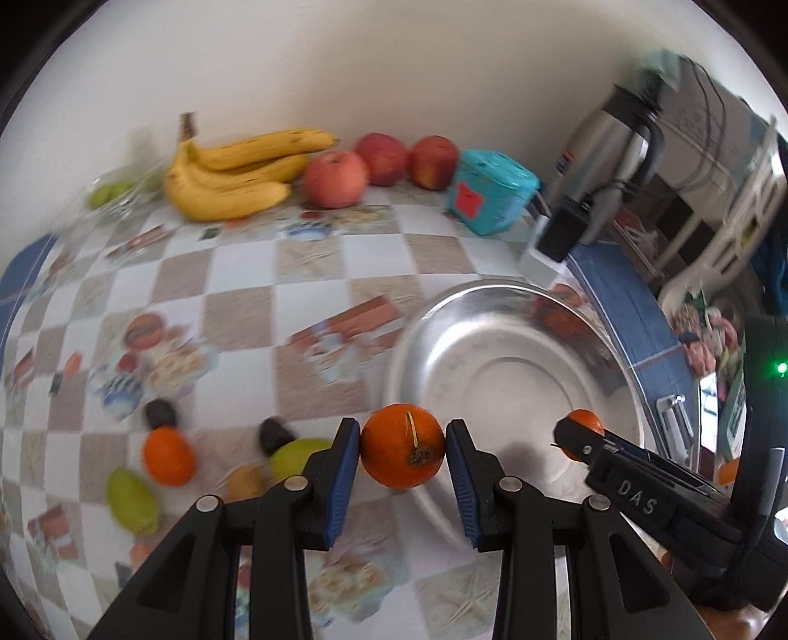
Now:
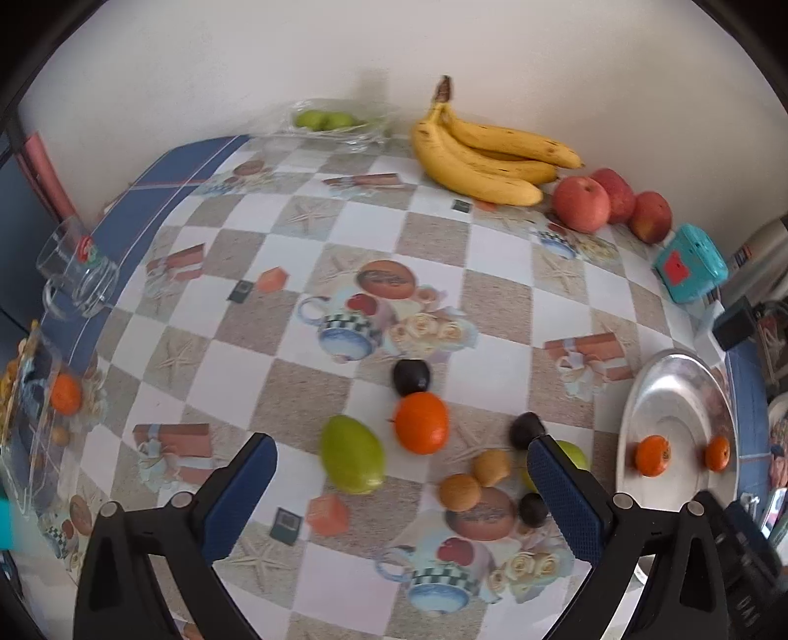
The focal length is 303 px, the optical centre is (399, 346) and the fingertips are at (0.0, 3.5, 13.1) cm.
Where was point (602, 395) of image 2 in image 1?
[375, 368]
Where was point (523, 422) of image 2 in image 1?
[265, 430]
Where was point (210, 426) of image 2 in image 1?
[62, 507]
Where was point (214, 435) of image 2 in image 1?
[65, 513]
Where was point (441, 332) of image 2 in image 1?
[185, 364]
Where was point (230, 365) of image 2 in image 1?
[59, 449]
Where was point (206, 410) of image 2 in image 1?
[56, 493]
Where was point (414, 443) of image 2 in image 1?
[165, 478]
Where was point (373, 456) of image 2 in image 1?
[139, 499]
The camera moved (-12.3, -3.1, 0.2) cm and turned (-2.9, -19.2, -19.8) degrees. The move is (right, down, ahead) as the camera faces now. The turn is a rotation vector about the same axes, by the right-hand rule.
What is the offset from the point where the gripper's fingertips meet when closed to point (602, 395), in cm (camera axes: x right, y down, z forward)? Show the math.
In image 1: (375, 368)
Lens distortion: too large to triangulate
Estimated depth: about 21.9 cm
Right of the camera: about 17.8 cm
Down from the camera: about 4.2 cm
From the fingertips = (right, down, depth) - fingertips = (17.8, 4.2, 21.9) - (0.0, 3.5, 13.1) = (17.8, 0.7, 8.8) cm
Between the fingers? no
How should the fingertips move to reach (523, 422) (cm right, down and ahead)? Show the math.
In image 1: (265, 430)
Lens distortion: too large to triangulate
Estimated depth: about 19.3 cm
Right of the camera: about 8.6 cm
Down from the camera: about 5.3 cm
From the fingertips = (right, down, depth) - fingertips = (8.6, 5.3, 19.3) - (0.0, 3.5, 13.1) = (8.6, 1.8, 6.2) cm
Between the fingers? no
